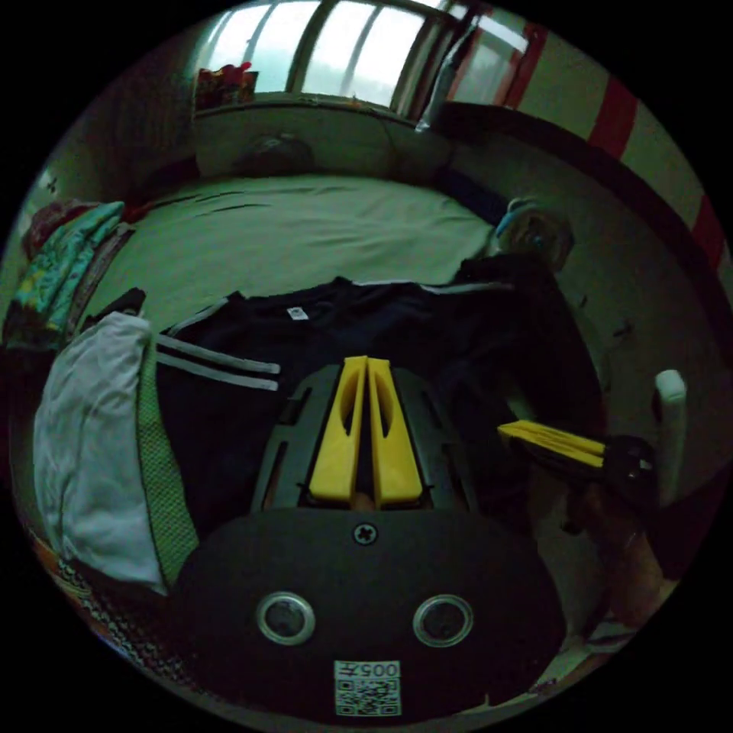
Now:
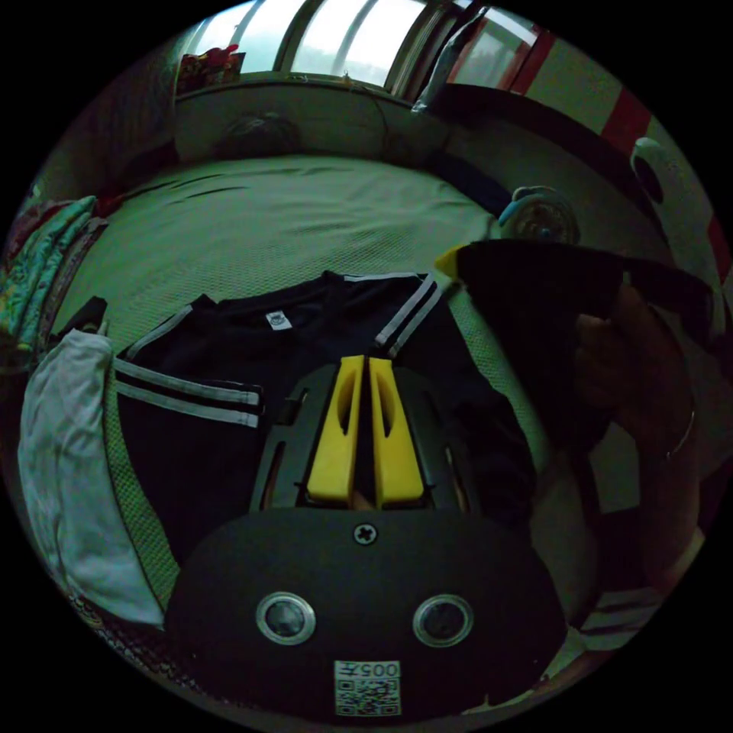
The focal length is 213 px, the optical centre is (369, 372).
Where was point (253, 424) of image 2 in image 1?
[274, 388]
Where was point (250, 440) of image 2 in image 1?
[270, 402]
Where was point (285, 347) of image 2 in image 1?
[302, 333]
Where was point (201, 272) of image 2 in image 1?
[231, 274]
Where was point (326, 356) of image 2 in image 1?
[336, 344]
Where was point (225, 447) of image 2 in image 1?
[248, 408]
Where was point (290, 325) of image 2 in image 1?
[307, 317]
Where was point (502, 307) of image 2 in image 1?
[491, 305]
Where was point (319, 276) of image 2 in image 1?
[332, 280]
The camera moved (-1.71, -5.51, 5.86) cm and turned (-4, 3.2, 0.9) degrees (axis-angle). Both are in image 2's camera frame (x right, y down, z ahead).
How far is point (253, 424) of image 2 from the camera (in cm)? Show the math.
In image 1: (274, 388)
Lens distortion: too large to triangulate
Estimated depth ≈ 23.3 cm
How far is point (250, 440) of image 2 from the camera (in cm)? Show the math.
In image 1: (270, 402)
Lens distortion: too large to triangulate
Estimated depth ≈ 22.8 cm
